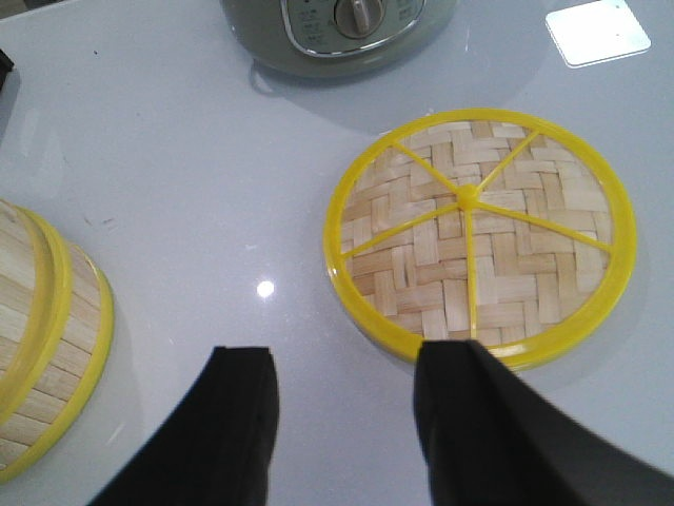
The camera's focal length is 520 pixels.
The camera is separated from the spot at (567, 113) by 444mm.
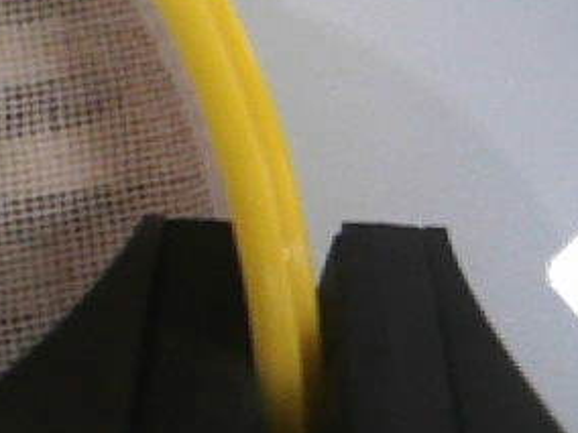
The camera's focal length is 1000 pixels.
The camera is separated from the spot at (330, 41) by 228mm.
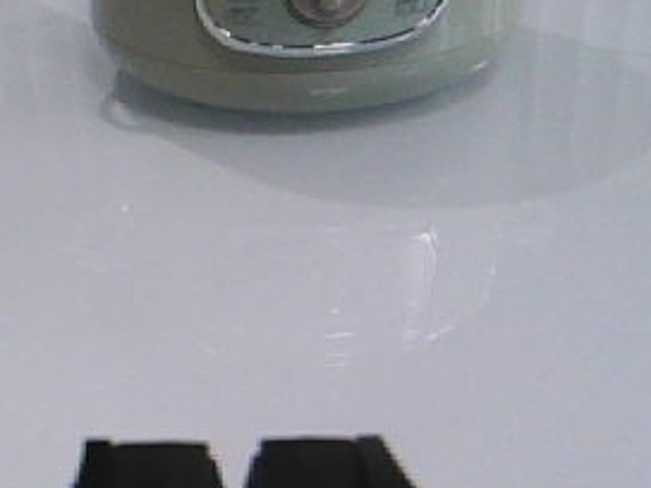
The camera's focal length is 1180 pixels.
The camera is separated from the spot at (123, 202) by 546mm.
